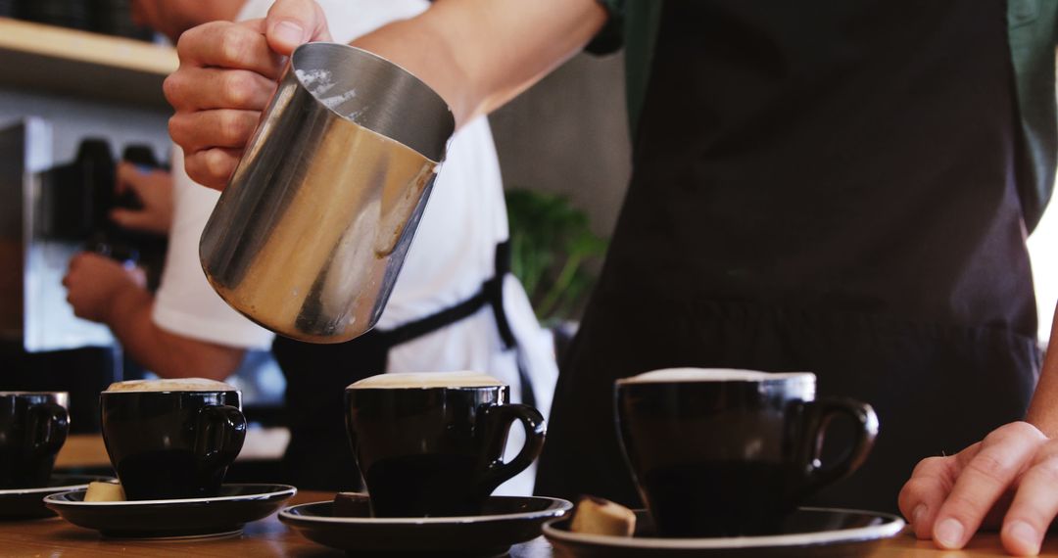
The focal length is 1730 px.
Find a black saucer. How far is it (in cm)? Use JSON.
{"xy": [173, 512], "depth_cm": 86.9}
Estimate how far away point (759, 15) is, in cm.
120.8
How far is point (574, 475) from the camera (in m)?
1.25
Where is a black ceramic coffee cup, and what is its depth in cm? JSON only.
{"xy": [730, 447], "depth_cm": 72.6}
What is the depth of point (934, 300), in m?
1.14
